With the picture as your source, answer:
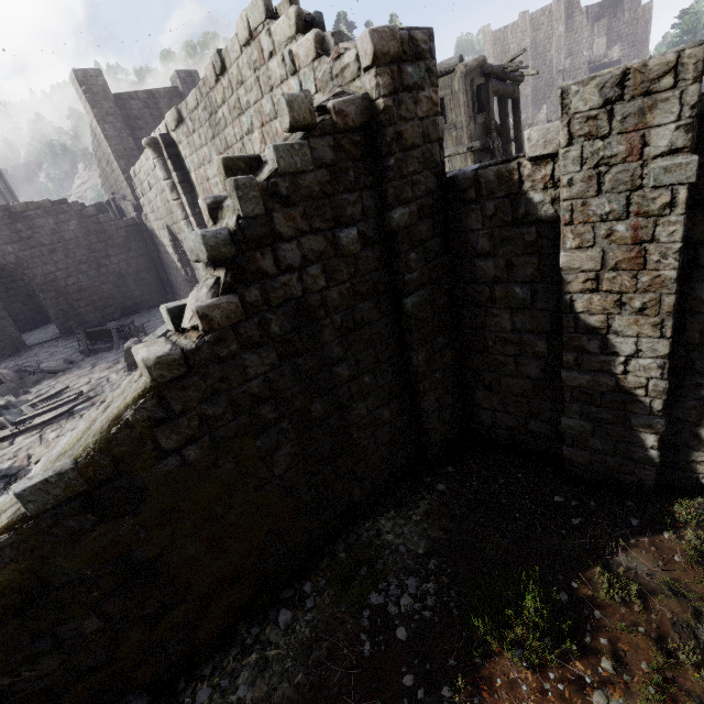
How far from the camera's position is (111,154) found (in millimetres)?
18703

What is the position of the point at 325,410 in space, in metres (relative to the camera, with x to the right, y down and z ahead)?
(-0.45, 0.98, 5.85)

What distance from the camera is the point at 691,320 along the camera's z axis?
16.2 ft

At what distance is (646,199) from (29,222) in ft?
78.0

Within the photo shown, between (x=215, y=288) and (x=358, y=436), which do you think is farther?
(x=358, y=436)

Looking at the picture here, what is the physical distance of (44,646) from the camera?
383 cm

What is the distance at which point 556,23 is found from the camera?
4919cm

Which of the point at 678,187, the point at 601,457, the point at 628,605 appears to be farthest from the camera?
the point at 601,457

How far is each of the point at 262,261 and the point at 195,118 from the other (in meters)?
8.04

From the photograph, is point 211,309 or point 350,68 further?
point 350,68

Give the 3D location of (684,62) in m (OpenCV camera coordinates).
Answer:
(3.46, -3.02, 3.66)

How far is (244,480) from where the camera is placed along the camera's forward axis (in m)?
5.09

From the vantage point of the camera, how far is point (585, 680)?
415 cm

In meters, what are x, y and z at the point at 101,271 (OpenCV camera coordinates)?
(-13.80, -4.46, 19.41)

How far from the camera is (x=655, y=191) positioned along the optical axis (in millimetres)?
4246

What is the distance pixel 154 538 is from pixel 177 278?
1765cm

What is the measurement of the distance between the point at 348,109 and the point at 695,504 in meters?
8.05

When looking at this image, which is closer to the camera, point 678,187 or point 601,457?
point 678,187

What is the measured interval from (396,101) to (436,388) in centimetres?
493

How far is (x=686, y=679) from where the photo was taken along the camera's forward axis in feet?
13.0

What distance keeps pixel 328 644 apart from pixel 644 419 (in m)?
5.79

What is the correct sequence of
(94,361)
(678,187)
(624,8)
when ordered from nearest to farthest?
(678,187) → (94,361) → (624,8)

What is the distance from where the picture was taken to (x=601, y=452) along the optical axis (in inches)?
244
